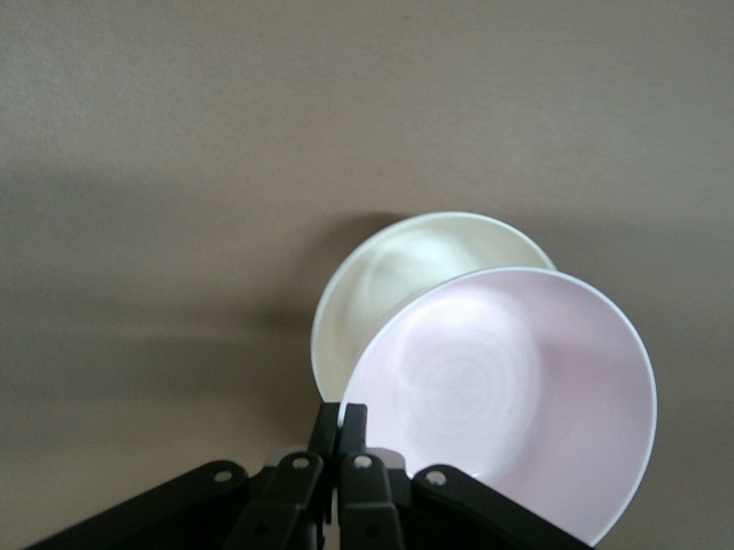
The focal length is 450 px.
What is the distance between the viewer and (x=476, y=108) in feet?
0.70

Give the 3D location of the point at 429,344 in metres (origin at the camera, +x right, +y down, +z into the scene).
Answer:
(0.025, 0.027, 0.190)

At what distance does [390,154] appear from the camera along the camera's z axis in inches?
8.41

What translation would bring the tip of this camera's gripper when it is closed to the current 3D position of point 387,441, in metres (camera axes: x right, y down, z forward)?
(0.017, 0.005, 0.021)

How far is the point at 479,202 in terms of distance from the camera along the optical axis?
22.4cm

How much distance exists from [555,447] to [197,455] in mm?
179

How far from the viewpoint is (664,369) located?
10.29 inches

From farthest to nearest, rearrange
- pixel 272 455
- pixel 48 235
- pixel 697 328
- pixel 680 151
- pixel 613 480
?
pixel 697 328, pixel 680 151, pixel 48 235, pixel 613 480, pixel 272 455

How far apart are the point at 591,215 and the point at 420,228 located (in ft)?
0.32

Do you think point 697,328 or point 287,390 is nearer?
point 287,390

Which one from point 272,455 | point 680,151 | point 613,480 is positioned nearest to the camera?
point 272,455

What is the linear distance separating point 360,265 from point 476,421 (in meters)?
0.09

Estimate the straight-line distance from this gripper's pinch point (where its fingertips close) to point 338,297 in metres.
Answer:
0.07

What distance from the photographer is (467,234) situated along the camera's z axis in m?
0.21

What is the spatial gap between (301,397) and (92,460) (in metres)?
0.11

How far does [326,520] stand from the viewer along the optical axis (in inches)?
5.09

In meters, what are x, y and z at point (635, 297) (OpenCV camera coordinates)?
(0.149, 0.010, 0.248)

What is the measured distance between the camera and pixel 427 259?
21.5cm

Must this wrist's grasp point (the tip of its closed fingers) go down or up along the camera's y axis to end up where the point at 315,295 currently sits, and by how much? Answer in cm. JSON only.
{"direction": "up", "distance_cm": 5.5}

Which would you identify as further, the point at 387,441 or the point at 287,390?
the point at 287,390

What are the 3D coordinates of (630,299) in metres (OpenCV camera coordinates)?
(0.146, 0.011, 0.248)

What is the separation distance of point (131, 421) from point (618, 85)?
300 mm

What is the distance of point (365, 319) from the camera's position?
0.22m

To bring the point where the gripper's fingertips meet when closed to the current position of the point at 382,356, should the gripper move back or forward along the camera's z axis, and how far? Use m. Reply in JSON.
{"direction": "forward", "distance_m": 0.020}

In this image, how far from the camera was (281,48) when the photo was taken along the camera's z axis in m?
0.20

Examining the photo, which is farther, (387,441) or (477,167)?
(477,167)

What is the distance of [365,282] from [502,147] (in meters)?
0.10
